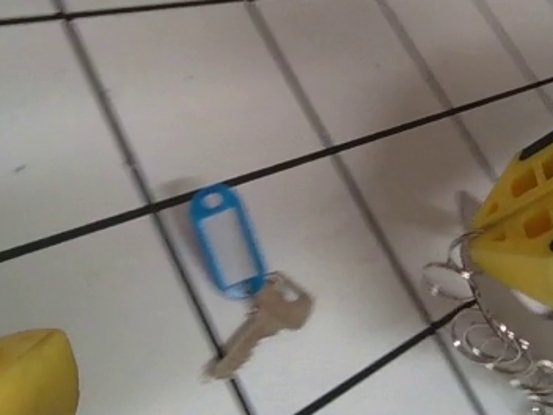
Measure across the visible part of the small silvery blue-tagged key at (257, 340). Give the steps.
Real size ≈ 4.8 cm
Edge pixels: (232, 378), (297, 284)
Size in pixels = √((297 − 232)² + (378 − 284)²) = 114 px
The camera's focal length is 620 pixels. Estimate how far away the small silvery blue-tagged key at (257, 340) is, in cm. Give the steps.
Distance from the camera = focal length × real size ÷ size in pixels = 620 × 4.8 ÷ 114 = 26.1 cm
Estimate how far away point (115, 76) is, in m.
0.28
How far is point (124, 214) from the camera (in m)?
0.25
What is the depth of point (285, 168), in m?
0.30
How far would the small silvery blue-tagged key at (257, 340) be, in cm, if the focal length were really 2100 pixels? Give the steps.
Distance from the camera = focal length × real size ÷ size in pixels = 2100 × 4.8 ÷ 114 = 88.4 cm
